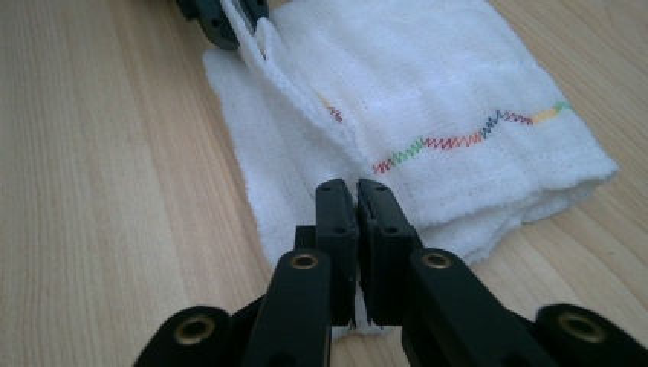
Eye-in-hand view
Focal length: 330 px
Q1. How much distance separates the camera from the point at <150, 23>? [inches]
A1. 7.4in.

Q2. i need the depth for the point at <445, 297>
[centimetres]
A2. 5.8cm.

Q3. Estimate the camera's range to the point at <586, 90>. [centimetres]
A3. 17.1cm.

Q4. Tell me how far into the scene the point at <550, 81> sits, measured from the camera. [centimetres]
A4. 13.5cm.

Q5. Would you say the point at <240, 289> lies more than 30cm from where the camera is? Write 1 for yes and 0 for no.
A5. 0

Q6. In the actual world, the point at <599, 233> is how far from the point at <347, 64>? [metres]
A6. 0.126m.

